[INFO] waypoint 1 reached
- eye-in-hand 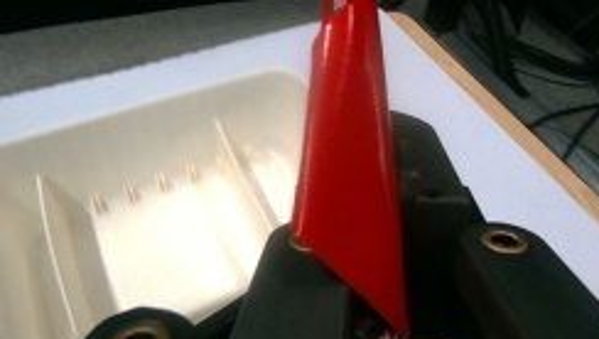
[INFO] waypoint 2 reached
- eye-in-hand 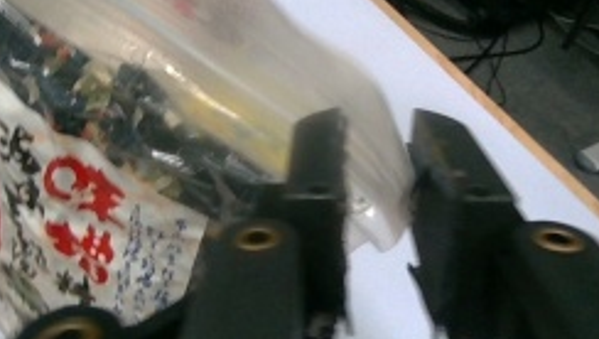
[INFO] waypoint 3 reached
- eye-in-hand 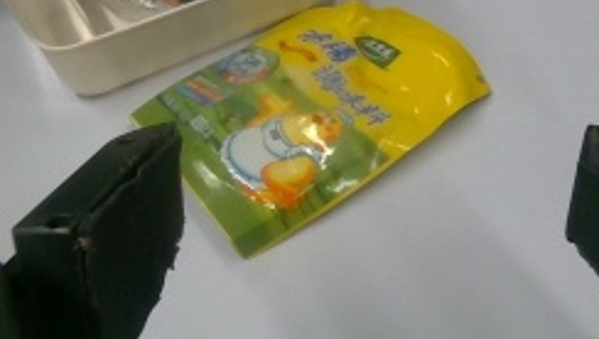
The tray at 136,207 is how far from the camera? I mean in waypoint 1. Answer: ~42.5 cm
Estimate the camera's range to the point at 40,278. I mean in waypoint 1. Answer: ~37.7 cm
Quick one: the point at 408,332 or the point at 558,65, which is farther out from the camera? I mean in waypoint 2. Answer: the point at 558,65
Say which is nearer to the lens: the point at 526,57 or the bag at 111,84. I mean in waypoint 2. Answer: the bag at 111,84
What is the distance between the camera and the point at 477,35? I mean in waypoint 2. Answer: ~175.9 cm
